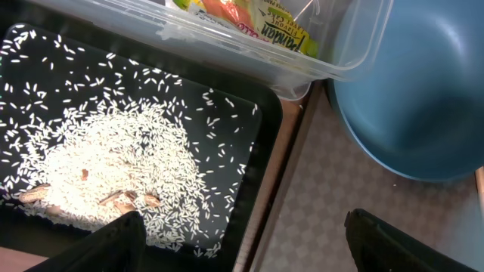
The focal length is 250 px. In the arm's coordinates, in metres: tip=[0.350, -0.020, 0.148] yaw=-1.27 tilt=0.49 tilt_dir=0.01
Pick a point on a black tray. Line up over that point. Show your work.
Black tray: at (31, 235)
Going straight down, the gripper lands at: (219, 172)
Error right in the image ~ -0.167 m
Error up in the image ~ -0.054 m
Image right, in the arm's axes = (cos(yaw), sin(yaw)) = (cos(-1.27), sin(-1.27)) = (0.296, -0.955)
Image up, in the arm's axes = (-sin(yaw), cos(yaw)) = (0.955, 0.296)
Move = error right * image right + error up * image up = -0.167 * (0.296, -0.955) + (-0.054) * (0.955, 0.296) = (-0.101, 0.144) m
Target = tip + move = (0.350, -0.020) + (-0.101, 0.144) = (0.249, 0.124) m
Length of the move = sqrt((-0.101)**2 + 0.144**2) = 0.176 m
Lined up already (within 0.02 m)? 0.176 >= 0.02, so no
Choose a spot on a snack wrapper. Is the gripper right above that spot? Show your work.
Snack wrapper: at (259, 17)
Going straight down, the gripper lands at: (219, 172)
Error right in the image ~ 0.032 m
Error up in the image ~ 0.144 m
Image right, in the arm's axes = (cos(yaw), sin(yaw)) = (cos(-1.27), sin(-1.27)) = (0.296, -0.955)
Image up, in the arm's axes = (-sin(yaw), cos(yaw)) = (0.955, 0.296)
Move = error right * image right + error up * image up = 0.032 * (0.296, -0.955) + 0.144 * (0.955, 0.296) = (0.147, 0.012) m
Target = tip + move = (0.350, -0.020) + (0.147, 0.012) = (0.497, -0.008) m
Length of the move = sqrt(0.147**2 + 0.012**2) = 0.147 m
Lined up (within 0.02 m)? 0.147 >= 0.02, so no
